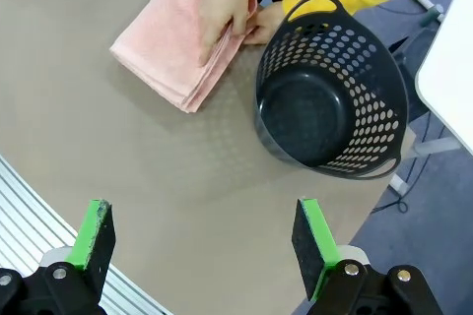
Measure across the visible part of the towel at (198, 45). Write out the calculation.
Actual size ≈ 19.7 cm
Edge pixels: (149, 3), (225, 69)
Size in pixels = sqrt((225 - 149)^2 + (69 - 3)^2) = 101 px
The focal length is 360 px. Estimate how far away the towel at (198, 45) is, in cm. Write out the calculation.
Depth = focal length * actual size / size in pixels = 360 * 19.7 / 101 = 70.2 cm
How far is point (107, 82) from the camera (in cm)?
70.5
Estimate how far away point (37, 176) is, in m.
0.673
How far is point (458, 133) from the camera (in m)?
0.670
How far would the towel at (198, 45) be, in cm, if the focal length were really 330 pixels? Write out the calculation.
Depth = focal length * actual size / size in pixels = 330 * 19.7 / 101 = 64.4 cm
